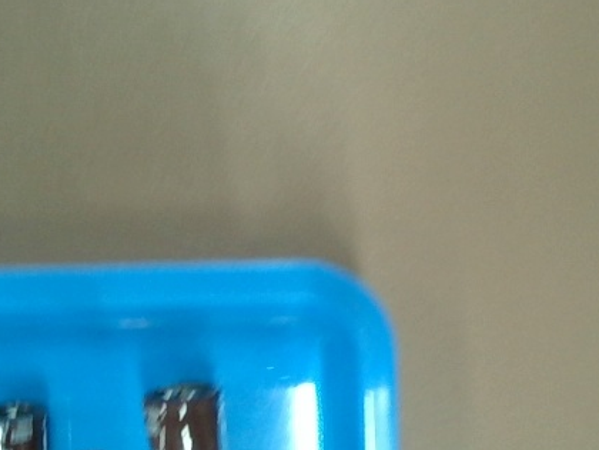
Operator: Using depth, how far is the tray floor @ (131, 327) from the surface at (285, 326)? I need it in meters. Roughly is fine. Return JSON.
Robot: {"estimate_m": 0.06}
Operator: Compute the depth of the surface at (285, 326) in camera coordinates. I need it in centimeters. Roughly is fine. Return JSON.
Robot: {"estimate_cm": 23}
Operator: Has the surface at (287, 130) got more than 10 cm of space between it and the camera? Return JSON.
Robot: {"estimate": true}
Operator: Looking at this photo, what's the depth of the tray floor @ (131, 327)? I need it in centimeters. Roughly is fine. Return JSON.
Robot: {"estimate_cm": 22}
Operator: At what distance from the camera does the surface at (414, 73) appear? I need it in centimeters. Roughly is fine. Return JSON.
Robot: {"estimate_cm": 24}
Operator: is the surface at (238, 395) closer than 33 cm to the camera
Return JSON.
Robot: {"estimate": true}
